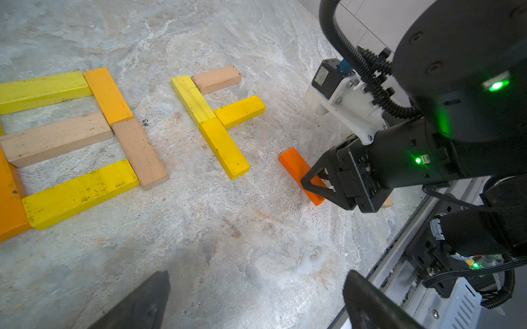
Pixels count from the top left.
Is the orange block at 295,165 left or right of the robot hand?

right

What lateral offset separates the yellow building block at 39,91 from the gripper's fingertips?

left by 25.4 centimeters

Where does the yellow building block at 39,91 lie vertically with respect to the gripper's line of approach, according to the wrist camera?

up by 7.0 centimeters

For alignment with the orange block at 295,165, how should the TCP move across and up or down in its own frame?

right by 6.0 centimeters, then down by 3.0 centimeters

